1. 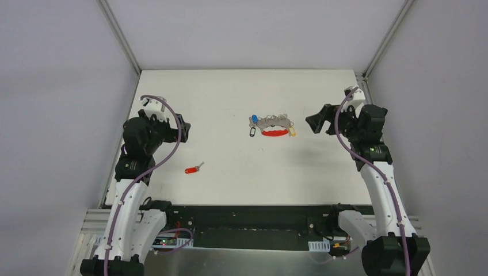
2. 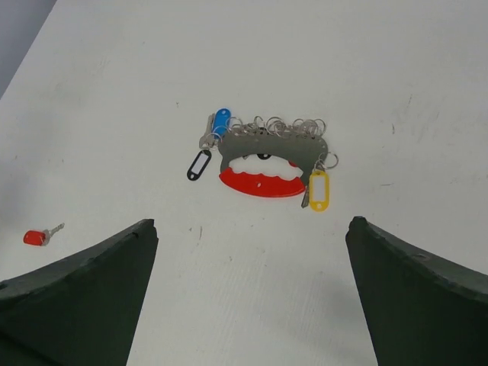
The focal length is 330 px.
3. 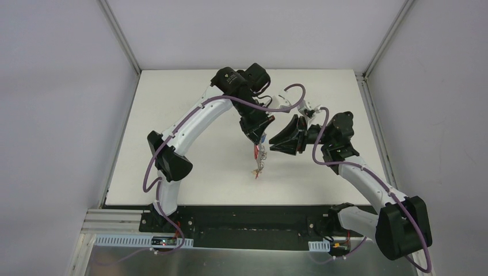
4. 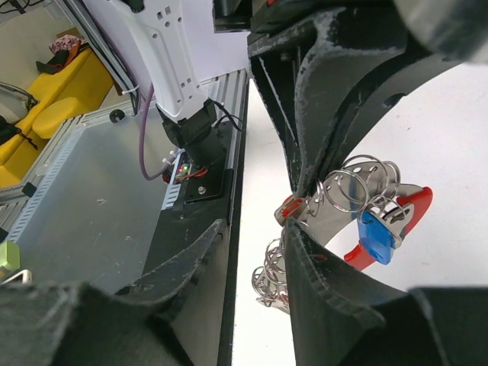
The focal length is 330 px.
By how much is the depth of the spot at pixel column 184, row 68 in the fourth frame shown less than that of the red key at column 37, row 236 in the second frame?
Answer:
3.3 inches
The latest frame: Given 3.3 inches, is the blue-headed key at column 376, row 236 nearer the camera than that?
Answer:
no
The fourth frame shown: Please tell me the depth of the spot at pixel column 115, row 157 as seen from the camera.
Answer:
29.7 inches
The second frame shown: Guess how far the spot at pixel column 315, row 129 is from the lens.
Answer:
16.4 inches
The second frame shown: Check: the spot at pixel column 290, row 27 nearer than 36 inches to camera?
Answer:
yes
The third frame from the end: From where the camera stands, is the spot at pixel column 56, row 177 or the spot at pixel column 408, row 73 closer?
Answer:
the spot at pixel column 408, row 73
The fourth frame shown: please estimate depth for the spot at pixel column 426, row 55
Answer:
3.4 inches
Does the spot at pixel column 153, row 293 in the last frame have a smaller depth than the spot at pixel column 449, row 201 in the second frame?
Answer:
yes
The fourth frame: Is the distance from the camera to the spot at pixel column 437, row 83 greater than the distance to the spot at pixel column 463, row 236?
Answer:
yes
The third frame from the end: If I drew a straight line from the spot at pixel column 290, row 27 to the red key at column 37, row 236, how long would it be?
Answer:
20.4 inches
